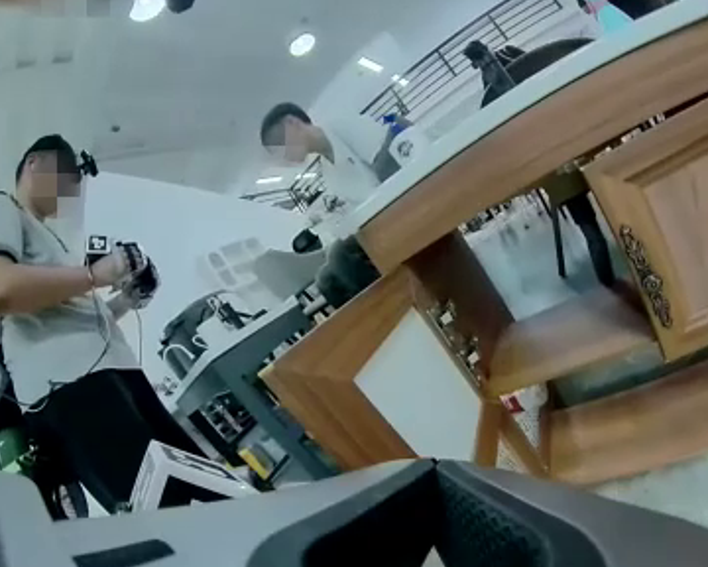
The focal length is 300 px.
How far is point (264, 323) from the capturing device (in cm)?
100.8

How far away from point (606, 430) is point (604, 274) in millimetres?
350

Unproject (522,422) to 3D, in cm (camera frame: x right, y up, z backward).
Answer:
(33.9, -29.1, -50.6)

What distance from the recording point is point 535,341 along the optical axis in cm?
46.1

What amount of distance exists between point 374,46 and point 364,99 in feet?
3.407

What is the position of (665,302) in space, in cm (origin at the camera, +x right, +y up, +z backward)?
(35.8, -1.1, -22.5)

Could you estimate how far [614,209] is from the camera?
24.0 cm

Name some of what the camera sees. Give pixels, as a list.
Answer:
- standing person (54, 298)

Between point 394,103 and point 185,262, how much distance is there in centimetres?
457.5

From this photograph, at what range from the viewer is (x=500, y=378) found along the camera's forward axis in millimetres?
438

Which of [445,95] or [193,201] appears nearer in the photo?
[193,201]

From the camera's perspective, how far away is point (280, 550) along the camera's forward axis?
52mm

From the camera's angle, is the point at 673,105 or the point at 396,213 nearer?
the point at 673,105

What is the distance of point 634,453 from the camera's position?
340 mm

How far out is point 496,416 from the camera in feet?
1.349

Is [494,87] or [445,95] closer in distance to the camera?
[494,87]

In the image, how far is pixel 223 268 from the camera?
12.796 ft

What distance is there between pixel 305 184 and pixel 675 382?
6.520 metres
